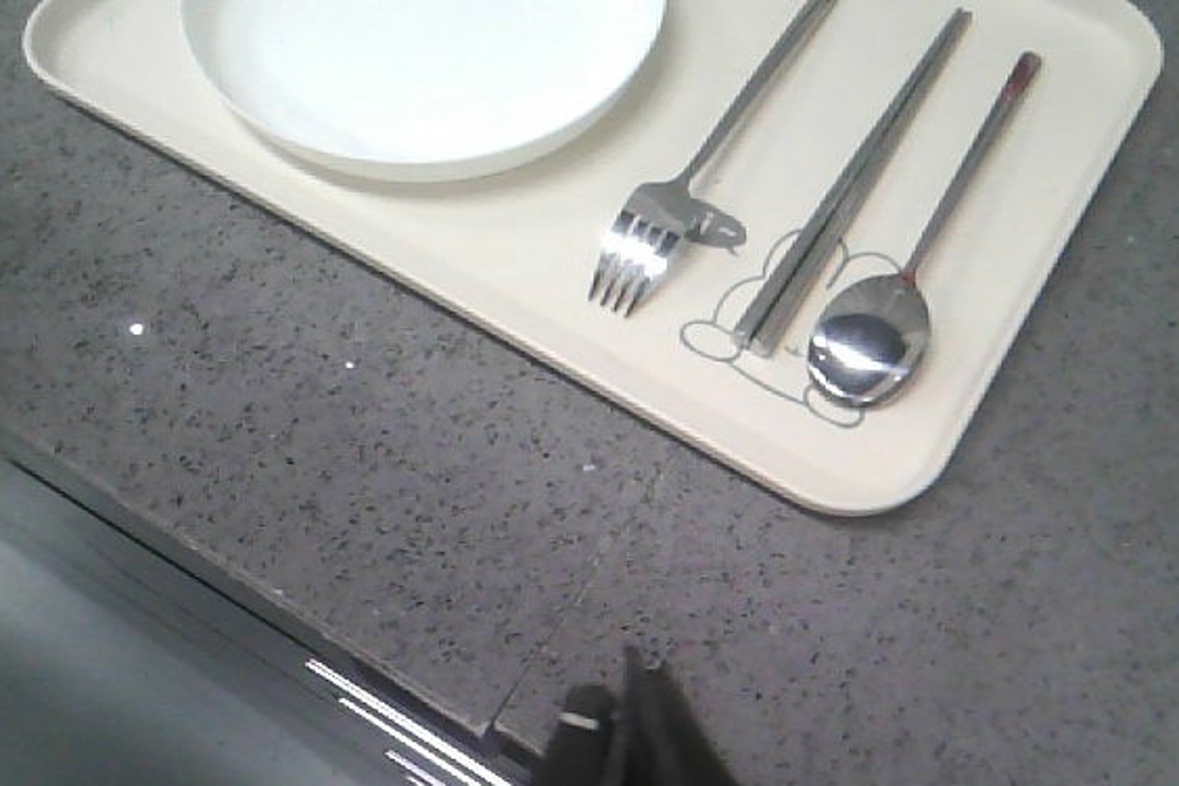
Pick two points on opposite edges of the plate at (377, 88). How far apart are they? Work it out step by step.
Real span: about 14.6 cm
Edges: (218, 90), (621, 90)
Span in pixels = 621 - 218 = 403 px
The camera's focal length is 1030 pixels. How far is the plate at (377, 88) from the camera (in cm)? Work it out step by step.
Depth = focal length * real span / span in pixels = 1030 * 14.6 / 403 = 37.3 cm
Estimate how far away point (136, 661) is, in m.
1.037
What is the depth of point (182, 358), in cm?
34.2
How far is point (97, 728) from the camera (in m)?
1.008
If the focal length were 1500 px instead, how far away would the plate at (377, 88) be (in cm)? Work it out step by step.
Depth = focal length * real span / span in pixels = 1500 * 14.6 / 403 = 54.3 cm
